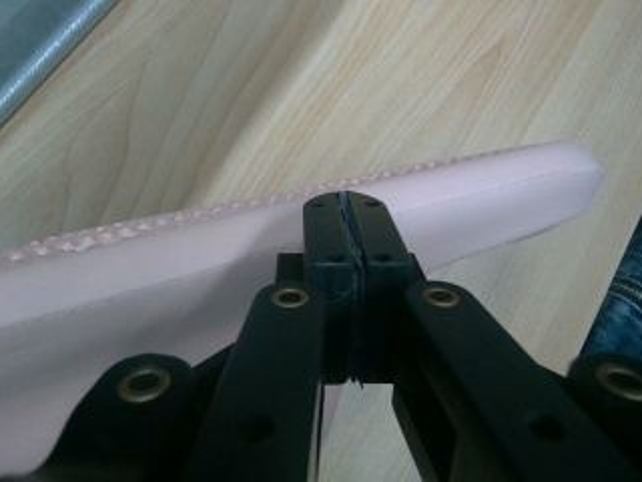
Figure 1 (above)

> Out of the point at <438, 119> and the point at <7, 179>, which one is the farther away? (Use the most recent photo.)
point at <438, 119>
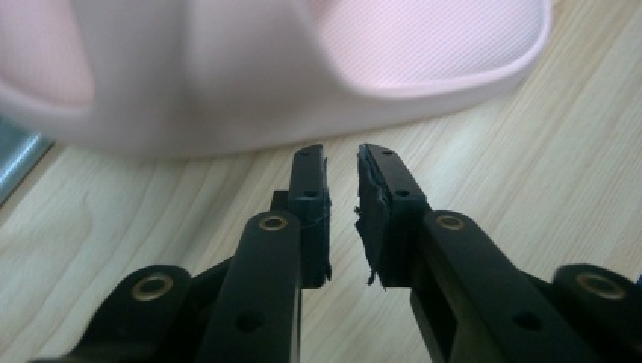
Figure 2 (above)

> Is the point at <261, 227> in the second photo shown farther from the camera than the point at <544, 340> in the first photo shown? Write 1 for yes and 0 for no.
0
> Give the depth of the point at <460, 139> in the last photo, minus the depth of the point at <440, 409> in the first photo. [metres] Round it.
0.11
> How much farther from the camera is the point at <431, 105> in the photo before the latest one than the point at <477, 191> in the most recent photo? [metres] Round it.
0.06
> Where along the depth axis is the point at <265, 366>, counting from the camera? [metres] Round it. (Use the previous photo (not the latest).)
0.06
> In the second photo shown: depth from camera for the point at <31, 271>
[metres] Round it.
0.15
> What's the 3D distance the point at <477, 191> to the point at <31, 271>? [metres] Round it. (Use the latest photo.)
0.22
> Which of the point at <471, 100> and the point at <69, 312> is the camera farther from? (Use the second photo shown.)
point at <471, 100>
